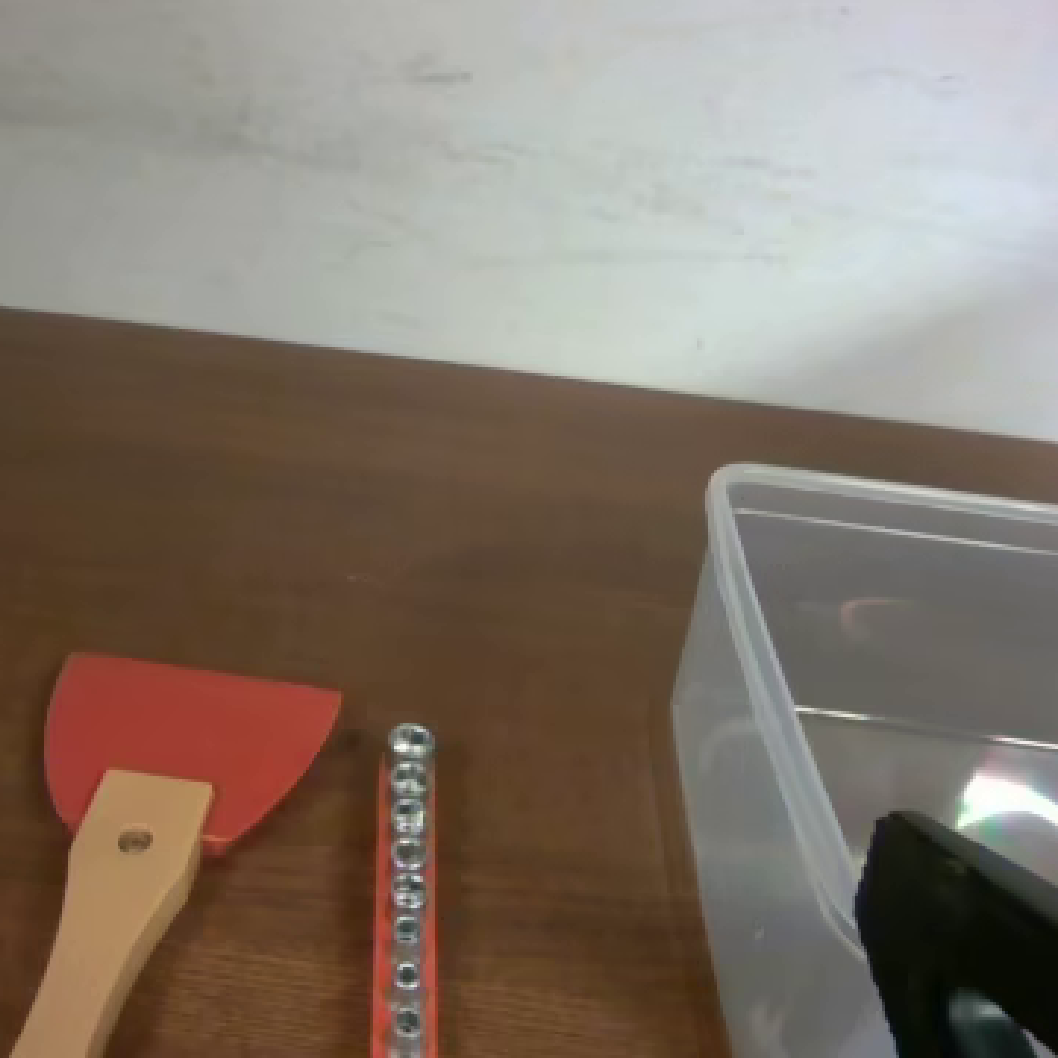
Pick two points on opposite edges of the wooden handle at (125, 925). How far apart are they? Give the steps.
Actual size ~ 2.7 cm
Opposite edges: (63, 907), (159, 935)
Size in pixels = sqrt((159 - 63)**2 + (935 - 907)**2) = 100 px
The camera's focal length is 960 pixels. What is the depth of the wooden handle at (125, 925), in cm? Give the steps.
Depth = focal length * actual size / size in pixels = 960 * 2.7 / 100 = 25.9 cm
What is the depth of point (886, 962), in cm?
9.1
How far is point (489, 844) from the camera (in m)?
0.305
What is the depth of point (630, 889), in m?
0.297
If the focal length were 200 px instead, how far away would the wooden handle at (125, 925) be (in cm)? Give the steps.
Depth = focal length * actual size / size in pixels = 200 * 2.7 / 100 = 5.4 cm
